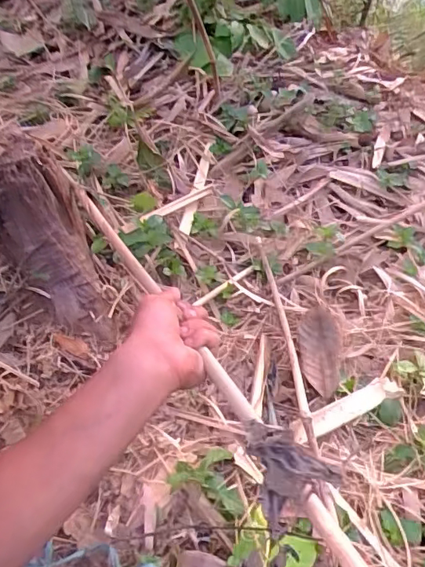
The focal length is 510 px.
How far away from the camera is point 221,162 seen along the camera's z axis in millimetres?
1128

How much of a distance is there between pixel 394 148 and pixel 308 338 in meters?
0.597

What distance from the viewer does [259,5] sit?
1.669 meters

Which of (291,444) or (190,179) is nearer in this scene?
(291,444)

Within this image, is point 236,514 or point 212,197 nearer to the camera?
point 236,514

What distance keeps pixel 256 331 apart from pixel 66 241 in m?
0.348

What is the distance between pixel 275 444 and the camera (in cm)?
32.8

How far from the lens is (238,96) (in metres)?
1.251

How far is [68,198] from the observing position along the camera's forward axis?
82.9 centimetres

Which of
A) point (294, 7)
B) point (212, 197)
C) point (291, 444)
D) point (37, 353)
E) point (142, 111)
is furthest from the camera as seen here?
point (294, 7)

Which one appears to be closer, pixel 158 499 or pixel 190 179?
pixel 158 499

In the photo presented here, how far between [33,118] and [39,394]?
73.8cm

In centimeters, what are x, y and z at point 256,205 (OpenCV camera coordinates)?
(9.2, -16.5, 107.5)

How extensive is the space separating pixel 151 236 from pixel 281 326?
0.285 m

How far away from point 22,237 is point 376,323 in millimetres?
588

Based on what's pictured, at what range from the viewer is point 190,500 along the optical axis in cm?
69.2

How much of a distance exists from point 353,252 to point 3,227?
0.629 m

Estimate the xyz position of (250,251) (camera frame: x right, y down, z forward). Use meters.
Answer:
(0.074, -0.062, 0.991)

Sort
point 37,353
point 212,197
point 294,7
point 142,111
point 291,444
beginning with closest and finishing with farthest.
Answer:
1. point 291,444
2. point 37,353
3. point 212,197
4. point 142,111
5. point 294,7

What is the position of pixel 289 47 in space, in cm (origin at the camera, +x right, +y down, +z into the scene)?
(22.0, -67.1, 143.7)

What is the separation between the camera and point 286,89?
48.37 inches

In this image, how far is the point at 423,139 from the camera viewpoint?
1218 millimetres

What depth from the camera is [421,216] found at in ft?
3.432
